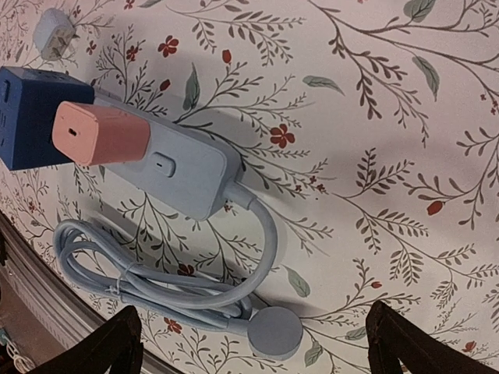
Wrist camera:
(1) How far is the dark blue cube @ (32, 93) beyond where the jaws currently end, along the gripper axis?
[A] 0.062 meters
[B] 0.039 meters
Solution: A
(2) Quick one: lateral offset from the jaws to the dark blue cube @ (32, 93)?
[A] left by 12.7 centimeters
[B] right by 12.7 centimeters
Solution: A
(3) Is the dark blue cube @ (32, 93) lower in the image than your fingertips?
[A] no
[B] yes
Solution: A
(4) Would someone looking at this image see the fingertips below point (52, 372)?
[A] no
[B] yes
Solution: A
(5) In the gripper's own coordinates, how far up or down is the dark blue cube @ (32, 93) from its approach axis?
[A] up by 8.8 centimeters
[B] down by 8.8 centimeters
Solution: A
